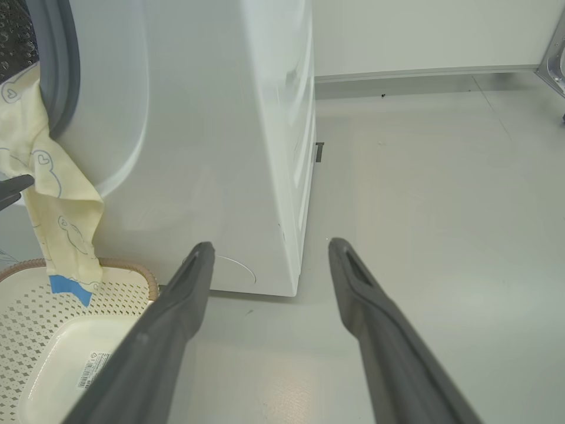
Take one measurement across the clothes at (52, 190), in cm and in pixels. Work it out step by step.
Physical size ~ 27.4 cm
Edges: (3, 83), (97, 287)
Size in the image = sqrt((97 - 3)**2 + (287 - 83)**2) = 225 px
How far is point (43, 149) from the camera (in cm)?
26.1
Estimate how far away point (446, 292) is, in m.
0.445
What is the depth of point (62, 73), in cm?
23.6
